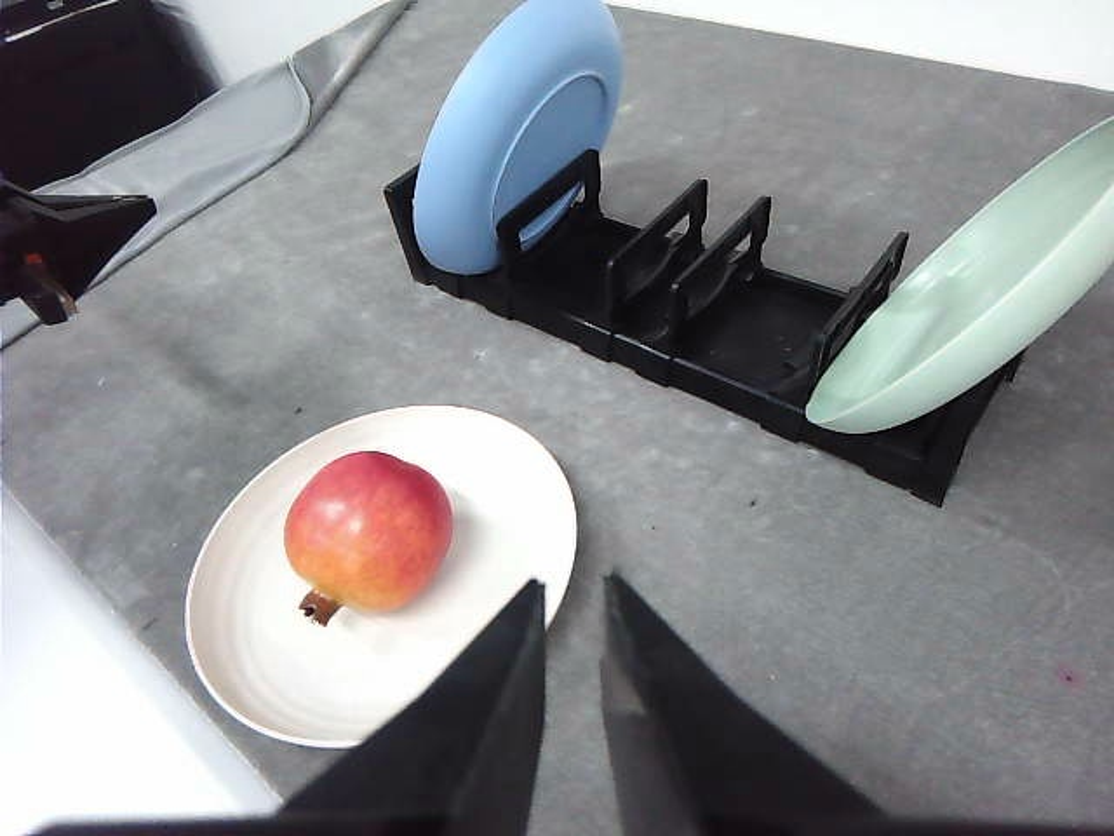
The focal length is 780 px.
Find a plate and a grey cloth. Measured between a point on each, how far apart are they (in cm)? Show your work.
Plate: at (307, 683), depth: about 38.4 cm
Grey cloth: at (926, 643), depth: about 36.4 cm
Gap in the image plane: about 29.3 cm
Depth gap = 38.4 - 36.4 = 2.0 cm
Total distance = sqrt(gap in the image plane^2 + depth gap^2) = sqrt(29.3^2 + 2.0^2) = 29.4 cm
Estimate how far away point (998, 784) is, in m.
0.321
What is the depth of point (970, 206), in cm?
58.0
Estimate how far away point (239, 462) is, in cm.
49.9
